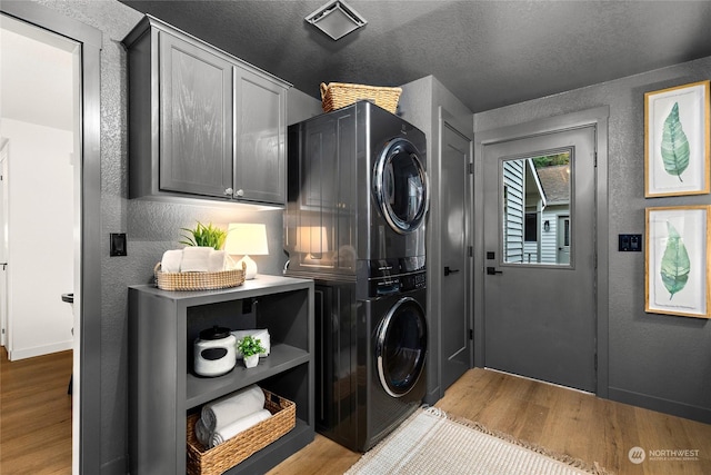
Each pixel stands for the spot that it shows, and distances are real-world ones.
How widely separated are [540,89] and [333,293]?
7.58 ft

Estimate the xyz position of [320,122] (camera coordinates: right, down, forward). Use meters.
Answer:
(-0.22, -0.71, 2.12)

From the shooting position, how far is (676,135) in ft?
7.59

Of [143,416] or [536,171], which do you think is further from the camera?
[536,171]

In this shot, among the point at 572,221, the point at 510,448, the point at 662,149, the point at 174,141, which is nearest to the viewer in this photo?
the point at 174,141

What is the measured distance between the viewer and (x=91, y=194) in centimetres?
158

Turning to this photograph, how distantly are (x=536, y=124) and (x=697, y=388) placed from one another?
2.18m

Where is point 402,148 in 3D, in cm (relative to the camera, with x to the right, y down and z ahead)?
(29, -55, 214)

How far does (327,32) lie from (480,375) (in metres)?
2.92

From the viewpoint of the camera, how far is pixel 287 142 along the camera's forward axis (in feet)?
7.18

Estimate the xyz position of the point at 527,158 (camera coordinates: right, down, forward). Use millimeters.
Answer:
(1488, -684, 2977)

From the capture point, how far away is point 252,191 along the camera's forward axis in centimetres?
191

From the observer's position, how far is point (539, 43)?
2.10m

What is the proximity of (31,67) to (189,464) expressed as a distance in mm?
2902

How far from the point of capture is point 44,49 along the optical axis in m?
2.27

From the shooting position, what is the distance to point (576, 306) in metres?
2.75

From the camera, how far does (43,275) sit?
3727mm

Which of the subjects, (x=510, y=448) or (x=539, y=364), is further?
(x=539, y=364)

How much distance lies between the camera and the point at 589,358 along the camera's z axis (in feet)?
8.82

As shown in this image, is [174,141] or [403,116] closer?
[174,141]

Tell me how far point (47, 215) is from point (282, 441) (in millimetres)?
3747

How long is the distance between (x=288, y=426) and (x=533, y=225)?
246 cm

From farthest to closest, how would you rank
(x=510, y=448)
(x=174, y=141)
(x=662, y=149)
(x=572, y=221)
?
(x=572, y=221)
(x=662, y=149)
(x=510, y=448)
(x=174, y=141)
